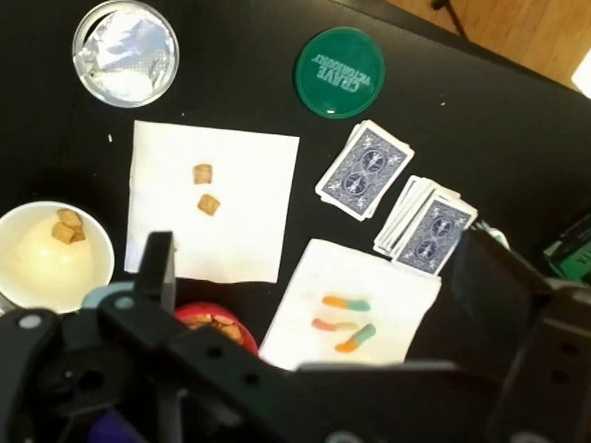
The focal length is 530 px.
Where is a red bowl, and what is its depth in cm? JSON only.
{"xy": [201, 307], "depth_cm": 56.5}
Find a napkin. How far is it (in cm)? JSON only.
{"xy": [227, 241], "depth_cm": 56.6}
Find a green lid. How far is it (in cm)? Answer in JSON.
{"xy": [341, 64], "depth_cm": 51.3}
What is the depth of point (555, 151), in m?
0.565
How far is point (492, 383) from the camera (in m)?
0.093
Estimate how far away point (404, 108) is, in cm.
53.4
